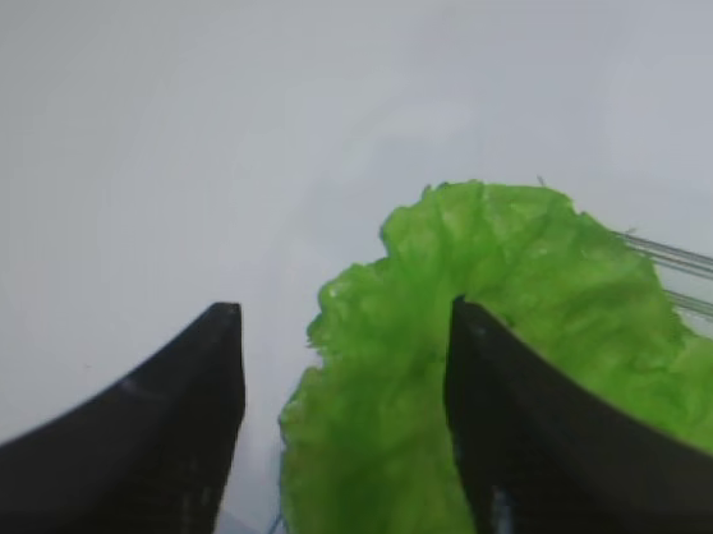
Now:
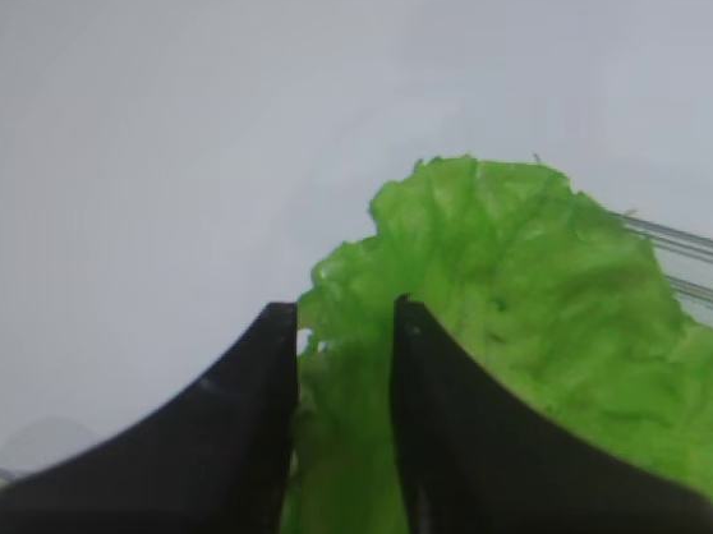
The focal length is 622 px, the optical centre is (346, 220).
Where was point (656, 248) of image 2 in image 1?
[656, 265]
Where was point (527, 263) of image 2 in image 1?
[529, 281]
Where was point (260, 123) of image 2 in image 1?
[271, 139]
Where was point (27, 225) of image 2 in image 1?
[45, 238]
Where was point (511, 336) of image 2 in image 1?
hidden
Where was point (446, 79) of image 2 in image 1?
[452, 98]
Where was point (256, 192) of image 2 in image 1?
[267, 207]
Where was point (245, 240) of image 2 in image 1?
[258, 254]
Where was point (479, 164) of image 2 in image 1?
[486, 187]
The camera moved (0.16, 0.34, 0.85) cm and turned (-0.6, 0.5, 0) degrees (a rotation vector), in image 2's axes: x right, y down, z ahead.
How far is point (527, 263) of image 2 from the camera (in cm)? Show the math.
In image 1: (529, 281)
Lens distortion: small
Corrected for the turn = (529, 281) rotated by (0.6, -0.5, 0) degrees = (523, 274)
Shift in y = 274 - 263 = 11 px
Pixels from centre = 274 - 220 = 54 px
Depth = (focal length × move down - pixels from centre × move ahead) / shift = (622 × 0.34 - 54 × 0.85) / 11 = (211.48 - 45.9) / 11 = 165.58 / 11 = 15.1 cm
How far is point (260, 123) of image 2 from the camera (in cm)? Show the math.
In image 1: (271, 139)
Lens distortion: small
Corrected for the turn = (271, 139) rotated by (0.6, -0.5, 0) degrees = (265, 132)
Shift in y = 132 - 123 = 9 px, too small to triangulate
Depth ≈ 30.4 cm
